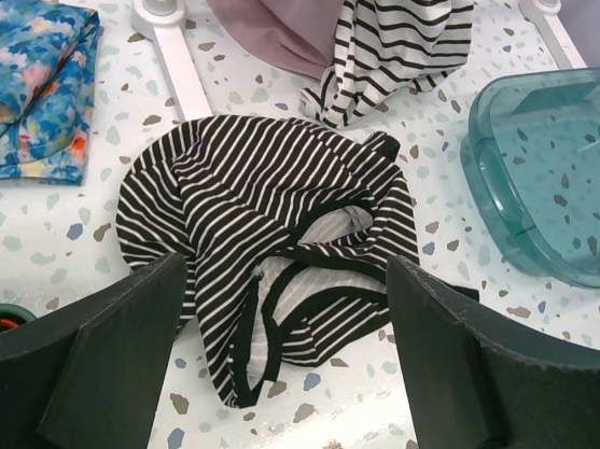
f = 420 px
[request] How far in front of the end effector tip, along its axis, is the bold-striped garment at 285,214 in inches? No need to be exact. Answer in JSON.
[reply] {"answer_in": 6}
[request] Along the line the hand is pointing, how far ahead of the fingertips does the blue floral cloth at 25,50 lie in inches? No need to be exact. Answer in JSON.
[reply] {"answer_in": 10}
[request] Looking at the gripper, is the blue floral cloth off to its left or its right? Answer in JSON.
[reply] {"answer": "left"}
